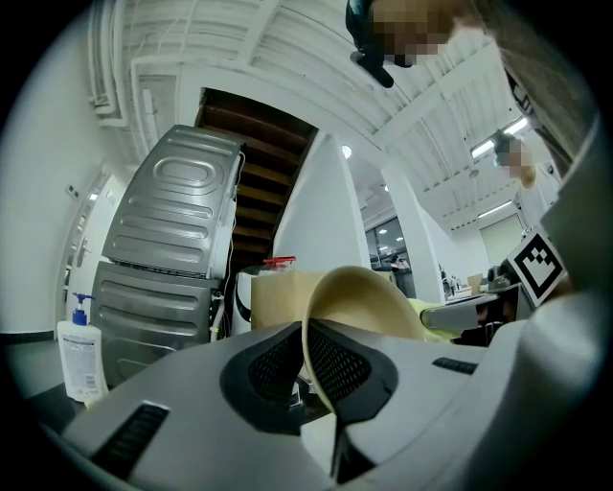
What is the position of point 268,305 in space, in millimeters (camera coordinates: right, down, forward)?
(-133, 209, 476)

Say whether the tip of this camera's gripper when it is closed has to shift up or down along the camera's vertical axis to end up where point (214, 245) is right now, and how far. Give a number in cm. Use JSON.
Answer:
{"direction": "up", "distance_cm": 5.2}

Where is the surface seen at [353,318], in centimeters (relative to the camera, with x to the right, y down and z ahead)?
(4.8, 7.5, 13.6)

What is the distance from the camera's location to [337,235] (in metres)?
1.103

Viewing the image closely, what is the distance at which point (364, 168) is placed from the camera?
2.811 metres

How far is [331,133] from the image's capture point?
4.256ft

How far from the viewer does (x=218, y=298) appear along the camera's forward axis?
0.528 meters

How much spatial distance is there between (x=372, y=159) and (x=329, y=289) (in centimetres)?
202.1

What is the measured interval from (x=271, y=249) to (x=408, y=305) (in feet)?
7.030

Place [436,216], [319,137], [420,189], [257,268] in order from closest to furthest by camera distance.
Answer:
[257,268] < [319,137] < [420,189] < [436,216]

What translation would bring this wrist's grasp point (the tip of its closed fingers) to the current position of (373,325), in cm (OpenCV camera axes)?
(6.1, 2.9, 2.1)

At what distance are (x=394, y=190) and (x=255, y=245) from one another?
202.5 centimetres

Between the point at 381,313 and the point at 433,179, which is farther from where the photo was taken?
the point at 433,179

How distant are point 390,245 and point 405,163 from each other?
333.2cm

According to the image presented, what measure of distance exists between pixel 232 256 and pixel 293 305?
78.19 inches

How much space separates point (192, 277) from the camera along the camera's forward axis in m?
0.441

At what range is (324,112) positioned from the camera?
108.5 centimetres

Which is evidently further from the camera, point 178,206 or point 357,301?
point 178,206

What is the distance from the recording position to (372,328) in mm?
130

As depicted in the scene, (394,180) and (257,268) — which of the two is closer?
(257,268)

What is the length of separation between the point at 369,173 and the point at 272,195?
243.8 centimetres

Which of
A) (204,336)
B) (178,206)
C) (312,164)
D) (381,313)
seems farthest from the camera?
(312,164)

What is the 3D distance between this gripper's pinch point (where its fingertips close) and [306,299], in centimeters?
28.4

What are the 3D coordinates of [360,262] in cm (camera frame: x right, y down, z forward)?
(34.2, 10.6, 88.3)

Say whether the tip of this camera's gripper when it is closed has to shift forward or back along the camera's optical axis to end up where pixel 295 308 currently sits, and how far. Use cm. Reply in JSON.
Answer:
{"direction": "forward", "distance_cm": 25.1}

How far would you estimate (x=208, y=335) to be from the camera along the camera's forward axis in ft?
1.334

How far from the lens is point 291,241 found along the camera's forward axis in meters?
1.828
